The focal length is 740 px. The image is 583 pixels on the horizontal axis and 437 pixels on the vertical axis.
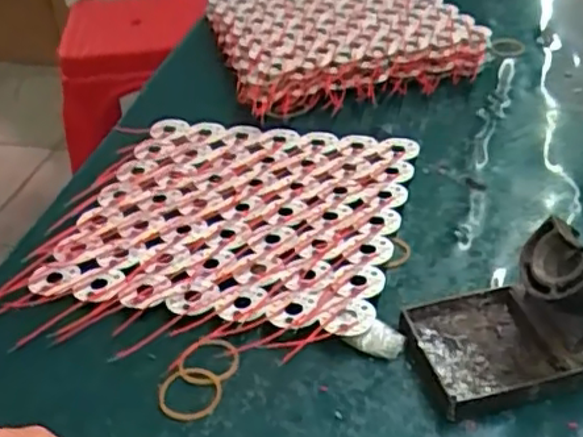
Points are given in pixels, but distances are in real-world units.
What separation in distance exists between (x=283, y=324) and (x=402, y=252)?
0.101 metres

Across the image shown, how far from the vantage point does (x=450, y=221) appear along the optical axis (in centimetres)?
48.8

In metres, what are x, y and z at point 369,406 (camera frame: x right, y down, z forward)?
(0.039, 0.095, 0.374)

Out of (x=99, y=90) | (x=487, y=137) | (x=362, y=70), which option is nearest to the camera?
(x=487, y=137)

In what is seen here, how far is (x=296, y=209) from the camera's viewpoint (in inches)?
19.28

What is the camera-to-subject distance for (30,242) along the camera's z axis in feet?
1.590

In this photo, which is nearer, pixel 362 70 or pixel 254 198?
pixel 254 198

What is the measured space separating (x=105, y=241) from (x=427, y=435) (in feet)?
0.787

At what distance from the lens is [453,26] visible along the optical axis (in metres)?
0.660

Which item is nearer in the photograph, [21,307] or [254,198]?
[21,307]

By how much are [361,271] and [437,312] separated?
5.3 centimetres

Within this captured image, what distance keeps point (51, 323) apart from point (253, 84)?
268mm

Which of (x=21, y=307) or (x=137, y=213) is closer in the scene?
(x=21, y=307)

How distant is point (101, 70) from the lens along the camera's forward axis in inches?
50.12

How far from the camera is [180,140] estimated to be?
1.886 feet

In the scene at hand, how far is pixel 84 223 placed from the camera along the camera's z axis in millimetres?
497

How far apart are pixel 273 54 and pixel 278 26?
2.78 inches

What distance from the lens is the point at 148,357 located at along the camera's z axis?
0.400m

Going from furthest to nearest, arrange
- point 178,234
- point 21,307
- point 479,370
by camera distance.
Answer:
point 178,234, point 21,307, point 479,370

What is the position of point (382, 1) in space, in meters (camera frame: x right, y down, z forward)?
(0.088, -0.209, 0.715)

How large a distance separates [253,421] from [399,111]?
308 millimetres

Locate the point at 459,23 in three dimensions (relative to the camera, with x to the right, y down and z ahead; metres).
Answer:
(0.150, -0.174, 0.660)

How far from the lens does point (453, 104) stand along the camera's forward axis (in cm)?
60.2
